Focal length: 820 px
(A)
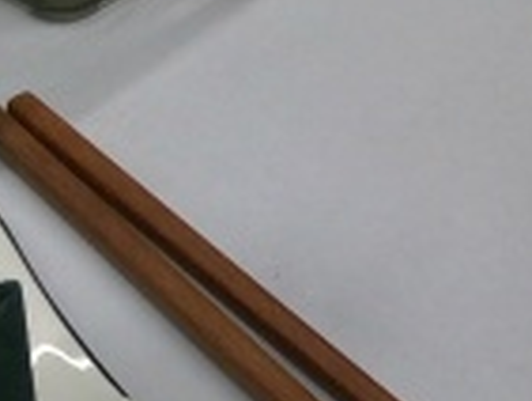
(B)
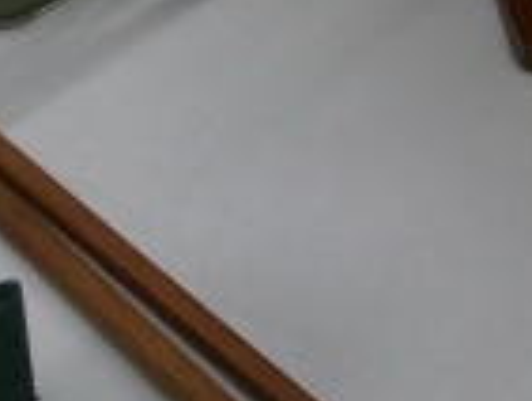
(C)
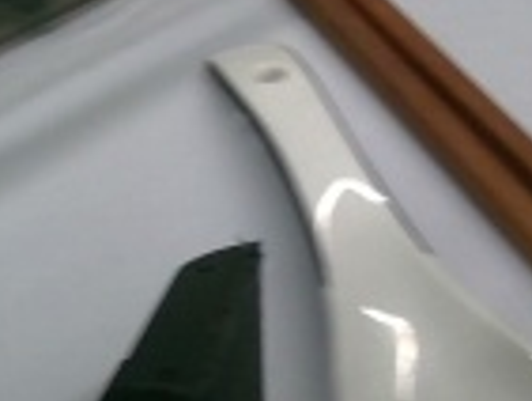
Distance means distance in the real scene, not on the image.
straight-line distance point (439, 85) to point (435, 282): 5.0 cm
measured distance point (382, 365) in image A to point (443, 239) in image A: 3.8 cm
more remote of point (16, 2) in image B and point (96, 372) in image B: point (16, 2) in image B
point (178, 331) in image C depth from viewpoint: 8.0 cm
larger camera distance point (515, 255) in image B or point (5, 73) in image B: point (5, 73) in image B
